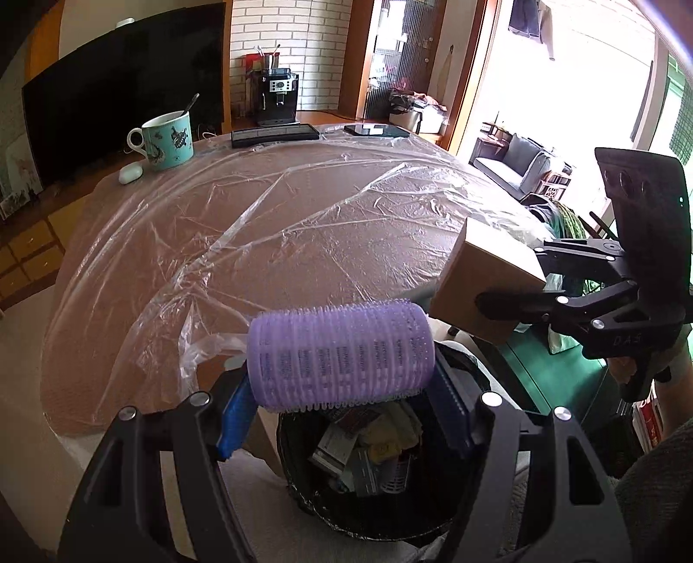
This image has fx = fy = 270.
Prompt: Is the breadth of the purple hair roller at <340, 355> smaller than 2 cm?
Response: no

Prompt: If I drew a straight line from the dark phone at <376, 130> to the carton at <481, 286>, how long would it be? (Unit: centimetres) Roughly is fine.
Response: approx 49 cm

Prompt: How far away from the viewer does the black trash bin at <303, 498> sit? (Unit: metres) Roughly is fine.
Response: 0.17 m from the camera.

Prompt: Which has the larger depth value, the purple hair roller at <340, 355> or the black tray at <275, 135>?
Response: The black tray, I'd say.

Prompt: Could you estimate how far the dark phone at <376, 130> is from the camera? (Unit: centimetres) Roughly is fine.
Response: Somewhere near 50 cm.

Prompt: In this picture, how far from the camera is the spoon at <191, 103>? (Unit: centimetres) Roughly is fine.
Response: Somewhere near 29 cm.

